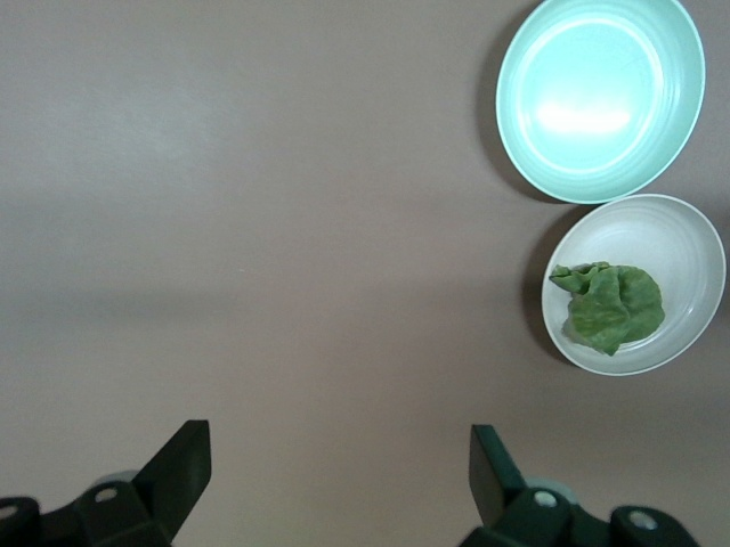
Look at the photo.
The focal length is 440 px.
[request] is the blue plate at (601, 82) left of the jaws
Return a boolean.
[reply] False
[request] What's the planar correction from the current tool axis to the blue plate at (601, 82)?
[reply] Right 236 mm; up 229 mm.
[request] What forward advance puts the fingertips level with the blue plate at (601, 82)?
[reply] 282 mm.
